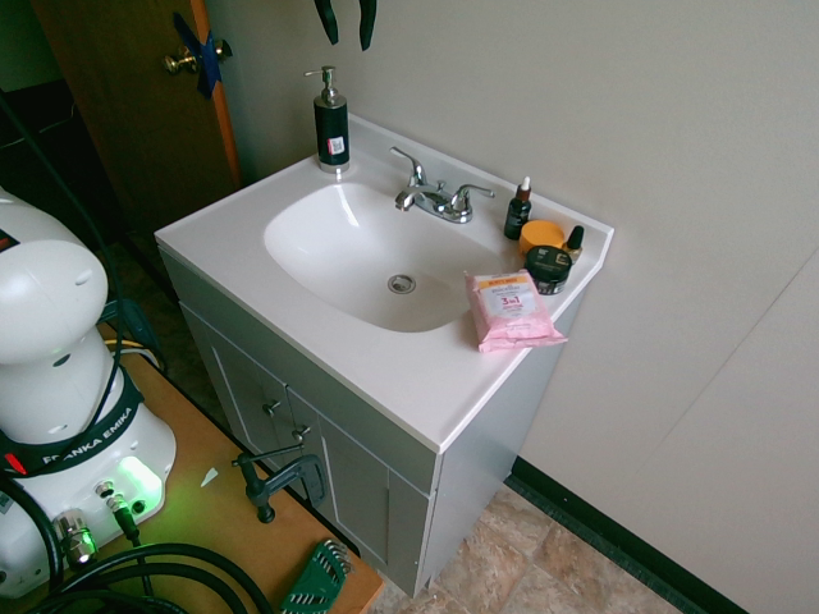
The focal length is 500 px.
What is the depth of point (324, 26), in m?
0.81
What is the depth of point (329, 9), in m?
0.80
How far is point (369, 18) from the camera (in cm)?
76.5
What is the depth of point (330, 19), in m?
0.81
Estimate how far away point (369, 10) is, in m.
0.76
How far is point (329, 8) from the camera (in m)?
0.80
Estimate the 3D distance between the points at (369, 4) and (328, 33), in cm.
9.9
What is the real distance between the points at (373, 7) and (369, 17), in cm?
1.5
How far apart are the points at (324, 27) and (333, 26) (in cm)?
1.6
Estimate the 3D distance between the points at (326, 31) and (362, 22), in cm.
7.8
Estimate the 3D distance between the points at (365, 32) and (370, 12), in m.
0.03
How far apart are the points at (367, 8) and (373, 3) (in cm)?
1.3
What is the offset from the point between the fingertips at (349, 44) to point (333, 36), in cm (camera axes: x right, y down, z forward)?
-2.8, -1.6, 0.7
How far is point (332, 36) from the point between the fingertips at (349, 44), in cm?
3.4
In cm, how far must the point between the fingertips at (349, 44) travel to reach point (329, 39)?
3.5
